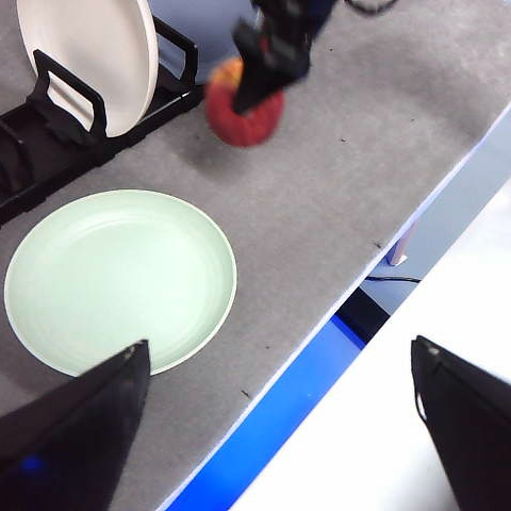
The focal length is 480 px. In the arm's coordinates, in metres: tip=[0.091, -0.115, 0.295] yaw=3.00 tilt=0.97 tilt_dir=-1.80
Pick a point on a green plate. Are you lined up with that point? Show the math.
Green plate: at (122, 266)
Where the gripper would land if lowered vertically: (234, 508)
Offset right in the picture ≈ -0.119 m
Offset up in the picture ≈ 0.205 m
Picture right, in the arm's axes = (cos(yaw), sin(yaw)) = (cos(3.00), sin(3.00)) = (-0.990, 0.141)
Picture up, in the arm's axes = (-sin(yaw), cos(yaw)) = (-0.141, -0.990)
Move = offset right × picture right + offset up × picture up = -0.119 × (-0.990, 0.141) + 0.205 × (-0.141, -0.990) = (0.089, -0.220) m
New position = tip + move = (0.091, -0.115) + (0.089, -0.220) = (0.180, -0.335) m
Distance to move = √(0.089² + (-0.220)²) = 0.237 m
Lined up (within 0.02 m)? 0.237 ≥ 0.02, so no
